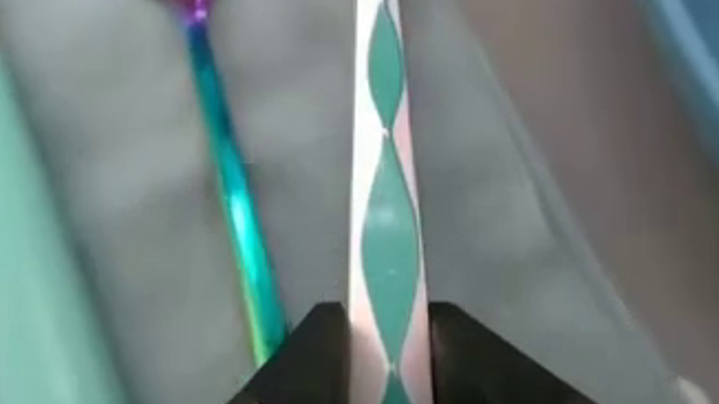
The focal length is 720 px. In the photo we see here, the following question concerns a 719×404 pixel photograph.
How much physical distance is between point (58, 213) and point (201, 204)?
24 millimetres

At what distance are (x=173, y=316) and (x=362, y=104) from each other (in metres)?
0.046

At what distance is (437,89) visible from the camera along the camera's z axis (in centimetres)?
12.8

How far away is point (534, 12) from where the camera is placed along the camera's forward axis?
14.2 cm

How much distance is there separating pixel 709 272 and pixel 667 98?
0.109 ft

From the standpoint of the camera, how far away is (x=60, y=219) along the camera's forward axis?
115 millimetres

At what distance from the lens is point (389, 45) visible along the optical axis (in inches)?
4.72

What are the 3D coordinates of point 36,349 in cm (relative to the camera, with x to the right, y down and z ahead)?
(-4.8, 2.2, 10.4)

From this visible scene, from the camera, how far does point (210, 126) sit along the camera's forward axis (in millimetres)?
120

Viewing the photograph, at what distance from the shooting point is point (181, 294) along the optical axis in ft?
0.376

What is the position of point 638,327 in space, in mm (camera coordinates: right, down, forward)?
(46, 21, 119)

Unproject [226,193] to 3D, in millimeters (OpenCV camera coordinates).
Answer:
(-22, -1, 116)

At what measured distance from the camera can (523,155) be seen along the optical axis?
12.7 centimetres

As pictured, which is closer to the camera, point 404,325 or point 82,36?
point 404,325

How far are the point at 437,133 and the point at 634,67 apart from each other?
0.043 meters

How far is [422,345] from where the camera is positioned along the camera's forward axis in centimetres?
9.9

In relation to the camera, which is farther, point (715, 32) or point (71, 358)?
point (715, 32)

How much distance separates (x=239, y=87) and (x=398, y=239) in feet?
0.139

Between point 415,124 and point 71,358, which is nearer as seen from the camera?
point 71,358

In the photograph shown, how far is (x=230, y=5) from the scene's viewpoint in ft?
0.431

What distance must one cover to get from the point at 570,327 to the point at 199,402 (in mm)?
60
